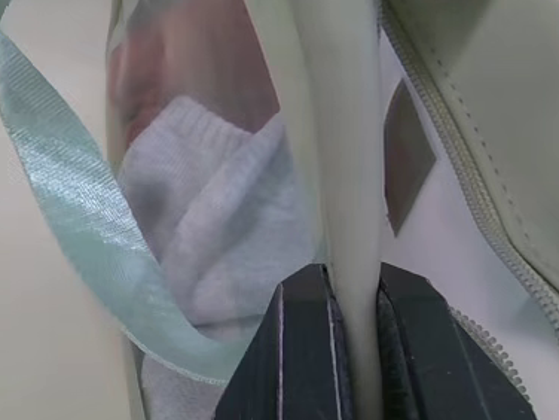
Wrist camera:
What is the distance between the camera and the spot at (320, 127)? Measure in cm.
I'd estimate 9.3 centimetres.
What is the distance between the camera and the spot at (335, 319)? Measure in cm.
I'd estimate 7.3 centimetres.
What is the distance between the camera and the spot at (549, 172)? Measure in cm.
I'd estimate 10.7 centimetres.
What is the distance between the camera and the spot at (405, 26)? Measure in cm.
I'd estimate 12.4 centimetres.
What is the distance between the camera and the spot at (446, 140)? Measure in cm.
I'd estimate 11.4 centimetres.
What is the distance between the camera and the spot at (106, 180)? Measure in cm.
I'd estimate 14.4 centimetres.
